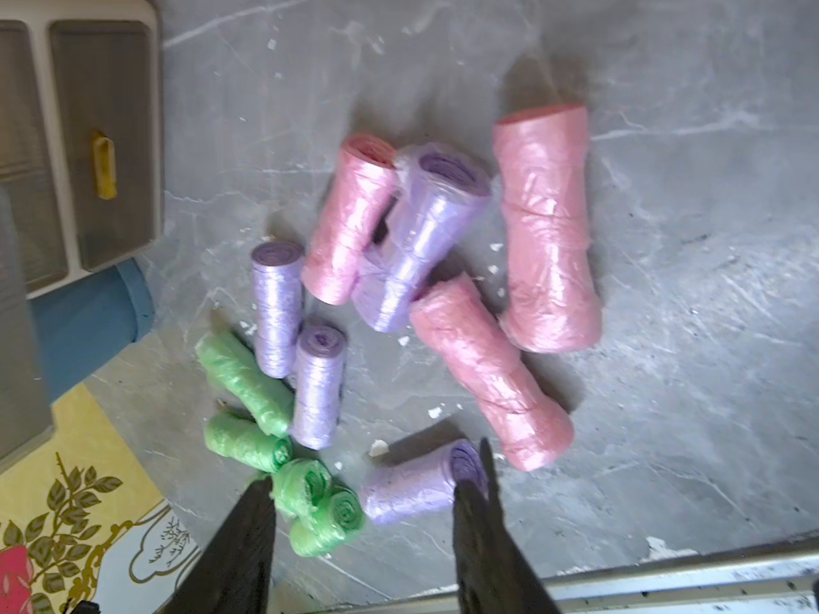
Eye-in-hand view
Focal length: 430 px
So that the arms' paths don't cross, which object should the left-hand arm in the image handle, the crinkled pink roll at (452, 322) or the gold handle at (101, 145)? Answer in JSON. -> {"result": "the gold handle"}
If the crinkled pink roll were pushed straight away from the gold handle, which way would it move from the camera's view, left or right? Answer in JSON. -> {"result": "right"}
